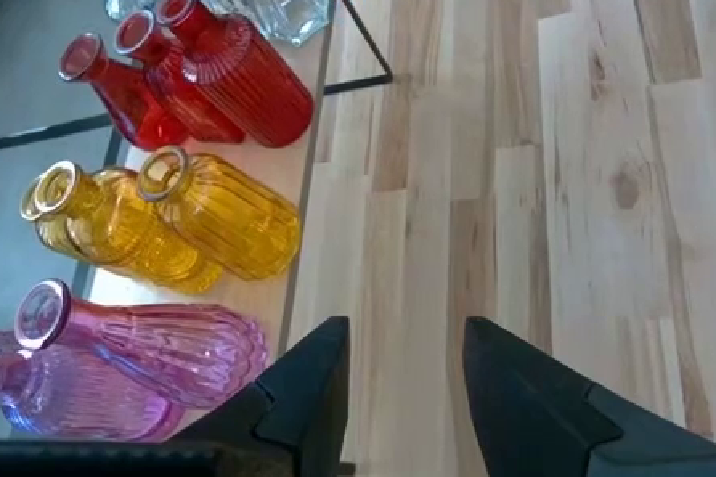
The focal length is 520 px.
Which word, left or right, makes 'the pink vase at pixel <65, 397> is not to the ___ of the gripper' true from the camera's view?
right

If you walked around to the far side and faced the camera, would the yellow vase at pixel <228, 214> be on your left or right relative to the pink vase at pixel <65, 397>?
left

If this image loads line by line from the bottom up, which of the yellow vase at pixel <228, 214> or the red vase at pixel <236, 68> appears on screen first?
the yellow vase

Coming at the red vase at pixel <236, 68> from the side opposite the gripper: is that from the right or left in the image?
left

